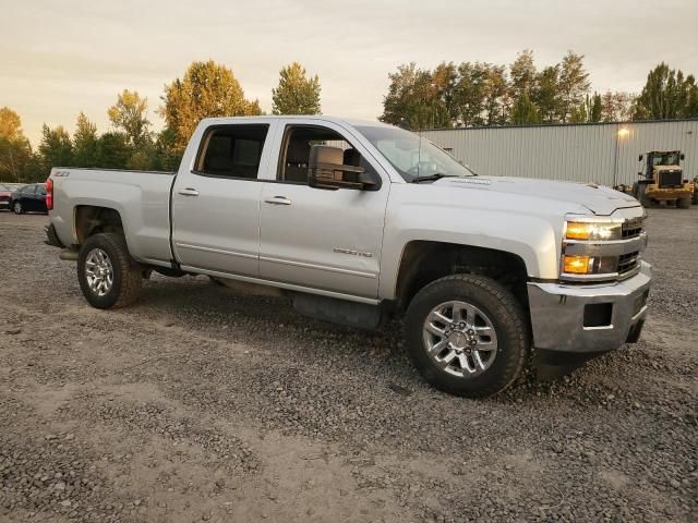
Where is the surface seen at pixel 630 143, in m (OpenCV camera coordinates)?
(15.48, -6.50, 30.64)

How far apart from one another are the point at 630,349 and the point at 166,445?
396 centimetres

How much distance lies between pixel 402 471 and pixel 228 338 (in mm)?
2657

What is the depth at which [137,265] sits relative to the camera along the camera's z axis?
5902 mm

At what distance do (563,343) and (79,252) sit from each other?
205 inches

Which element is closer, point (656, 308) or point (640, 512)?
point (640, 512)

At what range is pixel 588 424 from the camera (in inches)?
137

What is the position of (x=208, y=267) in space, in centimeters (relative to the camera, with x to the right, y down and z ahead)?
(-131, 6, 520)

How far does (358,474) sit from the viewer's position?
112 inches

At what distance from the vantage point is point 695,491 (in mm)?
2695

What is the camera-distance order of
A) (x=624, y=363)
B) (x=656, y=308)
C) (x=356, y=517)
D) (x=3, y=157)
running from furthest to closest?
1. (x=3, y=157)
2. (x=656, y=308)
3. (x=624, y=363)
4. (x=356, y=517)

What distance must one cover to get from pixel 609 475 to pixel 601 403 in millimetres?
1007

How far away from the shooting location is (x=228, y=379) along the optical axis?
4082 mm

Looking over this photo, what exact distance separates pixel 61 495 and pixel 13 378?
1.83 meters

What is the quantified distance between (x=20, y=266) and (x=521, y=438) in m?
8.60

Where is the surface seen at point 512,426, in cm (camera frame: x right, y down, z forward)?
(100, 102, 343)

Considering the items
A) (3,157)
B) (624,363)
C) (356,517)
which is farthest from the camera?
(3,157)

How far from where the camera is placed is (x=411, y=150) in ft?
15.4

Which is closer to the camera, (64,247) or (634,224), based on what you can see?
(634,224)

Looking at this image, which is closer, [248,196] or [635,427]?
[635,427]

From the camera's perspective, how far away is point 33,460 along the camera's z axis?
2.88 metres

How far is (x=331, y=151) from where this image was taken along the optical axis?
13.4ft

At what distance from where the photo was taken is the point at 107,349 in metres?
4.75
